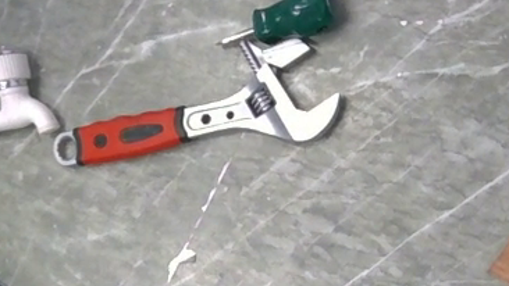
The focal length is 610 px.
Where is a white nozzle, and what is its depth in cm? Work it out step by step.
Location: (22, 111)
Opposite edges: (0, 47), (7, 129)
Size in pixels = sqrt((7 - 0)^2 + (129 - 47)^2) = 82 px
True size ≈ 7.1 cm
Distance = focal length * true size / size in pixels = 610 * 7.1 / 82 = 52.8 cm
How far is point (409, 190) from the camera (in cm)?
42.9
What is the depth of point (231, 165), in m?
0.483
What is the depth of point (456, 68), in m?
0.410
